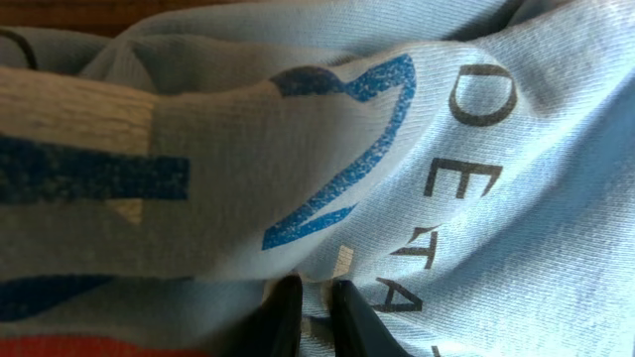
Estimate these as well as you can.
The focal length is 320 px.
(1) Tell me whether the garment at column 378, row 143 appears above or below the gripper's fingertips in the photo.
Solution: above
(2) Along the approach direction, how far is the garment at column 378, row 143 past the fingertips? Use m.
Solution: 0.007 m
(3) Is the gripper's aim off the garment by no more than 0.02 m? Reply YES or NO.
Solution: NO
